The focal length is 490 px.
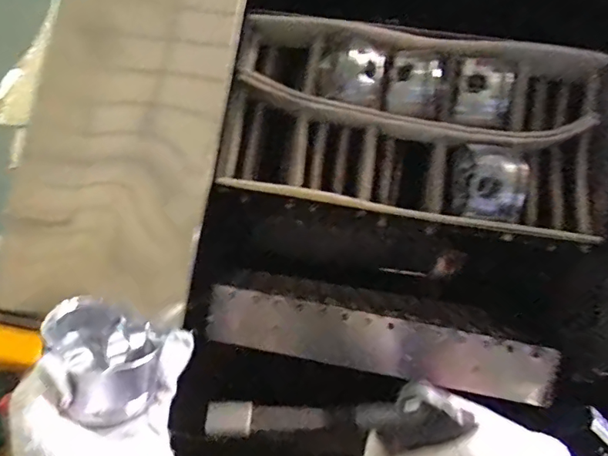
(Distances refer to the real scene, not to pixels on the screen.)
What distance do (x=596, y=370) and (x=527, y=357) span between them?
77 mm

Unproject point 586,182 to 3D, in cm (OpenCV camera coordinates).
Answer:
(29.6, -4.9, 54.7)

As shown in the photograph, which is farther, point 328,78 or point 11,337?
point 328,78

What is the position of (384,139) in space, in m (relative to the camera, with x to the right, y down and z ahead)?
(0.098, -0.110, 0.611)

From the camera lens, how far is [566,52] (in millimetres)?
599

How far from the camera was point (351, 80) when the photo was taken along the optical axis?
0.57 meters

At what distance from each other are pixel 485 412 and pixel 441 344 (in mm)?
256

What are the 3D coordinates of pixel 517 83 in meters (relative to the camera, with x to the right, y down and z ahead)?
(0.235, -0.161, 0.564)

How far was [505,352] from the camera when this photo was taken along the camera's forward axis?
62.4 centimetres

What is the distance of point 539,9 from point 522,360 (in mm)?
512

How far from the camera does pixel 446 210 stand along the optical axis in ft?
1.86

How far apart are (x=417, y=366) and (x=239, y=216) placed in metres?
0.54

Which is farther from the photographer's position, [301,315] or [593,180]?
[301,315]

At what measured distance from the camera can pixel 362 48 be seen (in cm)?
56.4

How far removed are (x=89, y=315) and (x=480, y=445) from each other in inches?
11.70

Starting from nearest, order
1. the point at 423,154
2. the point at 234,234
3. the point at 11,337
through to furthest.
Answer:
the point at 11,337 → the point at 423,154 → the point at 234,234

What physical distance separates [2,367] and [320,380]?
1.177ft

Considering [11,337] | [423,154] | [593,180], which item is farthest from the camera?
[423,154]

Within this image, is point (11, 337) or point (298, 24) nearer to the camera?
point (11, 337)

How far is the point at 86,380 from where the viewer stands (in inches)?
12.03

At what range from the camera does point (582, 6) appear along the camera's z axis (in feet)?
2.26

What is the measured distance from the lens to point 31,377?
11.64 inches

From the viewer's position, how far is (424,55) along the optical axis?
0.59m
